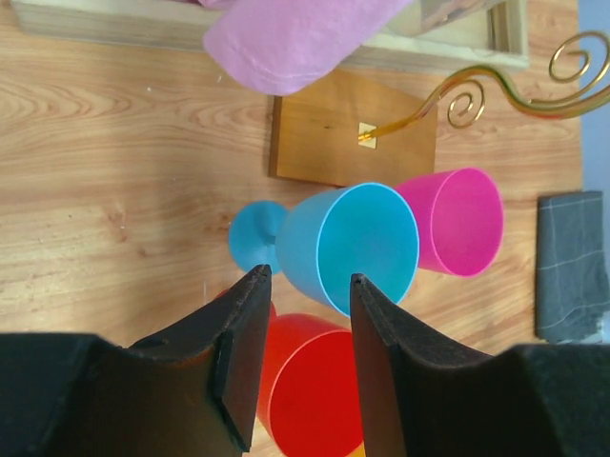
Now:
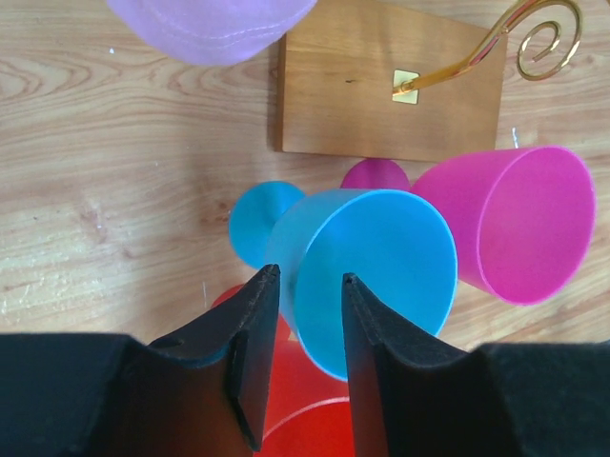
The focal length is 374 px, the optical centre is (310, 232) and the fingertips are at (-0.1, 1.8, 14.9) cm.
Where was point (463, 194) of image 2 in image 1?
[416, 202]
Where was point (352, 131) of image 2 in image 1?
[328, 165]
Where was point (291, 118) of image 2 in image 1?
[284, 150]
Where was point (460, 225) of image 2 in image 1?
[418, 222]
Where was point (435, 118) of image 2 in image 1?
[389, 160]
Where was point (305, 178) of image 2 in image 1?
[290, 200]
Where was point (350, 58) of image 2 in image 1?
[328, 111]
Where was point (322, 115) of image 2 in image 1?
[307, 150]
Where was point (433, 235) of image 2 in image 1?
[403, 223]
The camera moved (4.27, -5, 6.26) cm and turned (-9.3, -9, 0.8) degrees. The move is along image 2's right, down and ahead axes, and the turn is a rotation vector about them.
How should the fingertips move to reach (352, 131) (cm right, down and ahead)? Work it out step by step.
In image 1: (328, 165)
Lens distortion: small
Corrected for the turn = (328, 165) rotated by (9.3, 9, -0.8) degrees = (389, 97)
Disparity in x = 389 - 352 = 37 px
Pixels from centre = 389 - 310 = 79 px
Depth = (focal length * move right - pixels from centre * move ahead) / disparity = (374 * 4.27 - 79 * 6.26) / 37 = (1596.98 - 494.54) / 37 = 1102.44 / 37 = 29.8 cm
Right of the camera = (x - centre x) * depth / focal length = (352 - 310) * 29.8 / 374 = 3.3 cm
Down from the camera = (y - centre y) * depth / focal length = (131 - 232) * 29.8 / 374 = -8.0 cm
From the fingertips = (right, down, depth) - fingertips = (3.3, -8.0, 29.8) - (-0.1, 1.8, 14.9) = (3.4, -9.8, 14.9) cm
Would closing now pinch that exact spot? no
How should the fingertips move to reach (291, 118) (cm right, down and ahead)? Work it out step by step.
In image 1: (284, 150)
Lens distortion: small
Corrected for the turn = (284, 150) rotated by (9.3, 9, -0.8) degrees = (342, 83)
Disparity in x = 342 - 291 = 51 px
Pixels from centre = 342 - 310 = 32 px
Depth = (focal length * move right - pixels from centre * move ahead) / disparity = (374 * 4.27 - 32 * 6.26) / 51 = (1596.98 - 200.32) / 51 = 1396.66 / 51 = 27.4 cm
Right of the camera = (x - centre x) * depth / focal length = (291 - 310) * 27.4 / 374 = -1.4 cm
Down from the camera = (y - centre y) * depth / focal length = (118 - 232) * 27.4 / 374 = -8.4 cm
From the fingertips = (right, down, depth) - fingertips = (-1.4, -8.4, 27.4) - (-0.1, 1.8, 14.9) = (-1.3, -10.2, 12.5) cm
Would closing now pinch that exact spot? no
